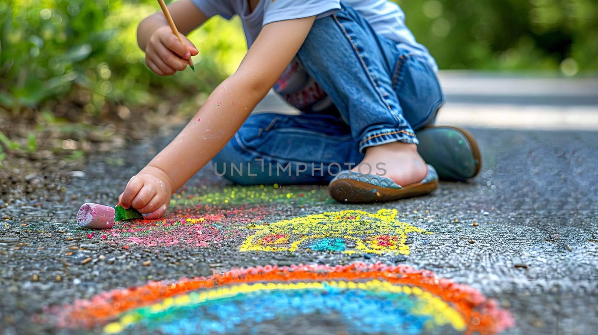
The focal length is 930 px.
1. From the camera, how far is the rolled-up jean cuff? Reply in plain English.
The rolled-up jean cuff sits about 126.2 cm away.
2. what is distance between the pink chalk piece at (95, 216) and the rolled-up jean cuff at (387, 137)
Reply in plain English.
approx 41.2 cm
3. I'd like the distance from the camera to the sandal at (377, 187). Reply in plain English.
121.4 cm or so.
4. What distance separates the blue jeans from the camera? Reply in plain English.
The camera is 127.1 cm from the blue jeans.
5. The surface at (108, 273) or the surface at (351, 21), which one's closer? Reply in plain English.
That's the surface at (108, 273).
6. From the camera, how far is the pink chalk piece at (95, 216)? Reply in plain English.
Roughly 107.8 cm from the viewpoint.
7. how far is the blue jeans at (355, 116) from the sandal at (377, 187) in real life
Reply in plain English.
I get 11.3 cm.
